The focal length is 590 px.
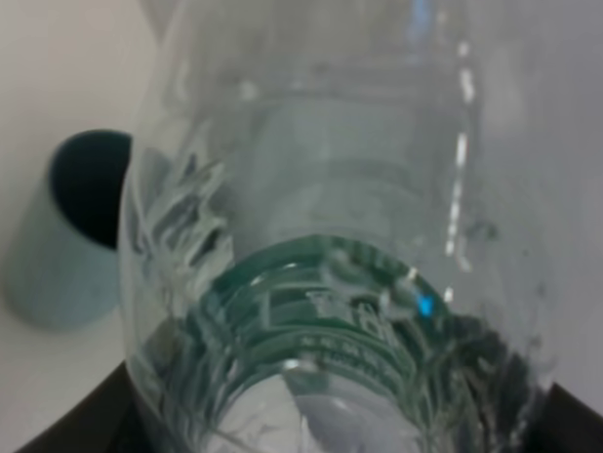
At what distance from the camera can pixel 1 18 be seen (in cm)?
39.8

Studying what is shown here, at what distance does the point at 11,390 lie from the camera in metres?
0.296

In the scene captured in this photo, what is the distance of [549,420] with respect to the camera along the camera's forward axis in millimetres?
94

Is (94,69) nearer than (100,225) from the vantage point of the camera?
No

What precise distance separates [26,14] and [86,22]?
0.153 ft

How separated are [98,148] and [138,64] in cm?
16.8

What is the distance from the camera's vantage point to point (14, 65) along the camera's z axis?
0.389 metres

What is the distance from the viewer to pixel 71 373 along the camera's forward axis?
96 mm

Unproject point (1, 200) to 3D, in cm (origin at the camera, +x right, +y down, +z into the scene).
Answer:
(-17.0, -1.5, 34.0)

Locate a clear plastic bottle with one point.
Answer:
[307, 234]

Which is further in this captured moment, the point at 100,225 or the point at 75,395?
the point at 100,225

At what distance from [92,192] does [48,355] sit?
0.307ft

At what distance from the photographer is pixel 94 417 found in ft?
0.325

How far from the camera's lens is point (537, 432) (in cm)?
9.8

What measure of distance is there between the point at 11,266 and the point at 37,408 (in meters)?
0.259

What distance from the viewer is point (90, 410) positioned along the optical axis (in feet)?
0.308

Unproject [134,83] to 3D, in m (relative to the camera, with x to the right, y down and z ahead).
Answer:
(-0.129, -0.110, 0.459)

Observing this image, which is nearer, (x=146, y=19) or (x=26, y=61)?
(x=26, y=61)
